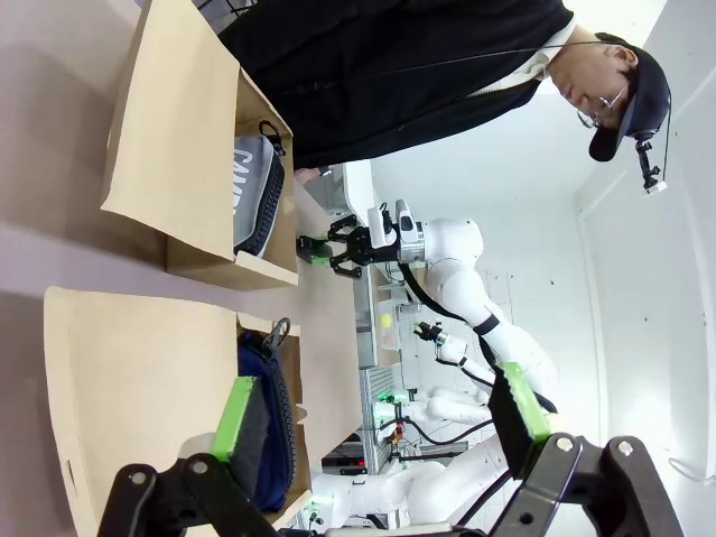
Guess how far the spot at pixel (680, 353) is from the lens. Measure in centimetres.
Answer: 220.4 centimetres
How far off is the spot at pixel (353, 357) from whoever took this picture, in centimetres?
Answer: 117.9 centimetres
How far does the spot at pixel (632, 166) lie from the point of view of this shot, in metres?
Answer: 2.727 metres
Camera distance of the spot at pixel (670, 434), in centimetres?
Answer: 219.5 centimetres
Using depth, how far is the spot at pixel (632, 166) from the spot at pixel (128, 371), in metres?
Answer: 3.573 metres
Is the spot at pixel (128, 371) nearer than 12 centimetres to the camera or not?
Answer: nope
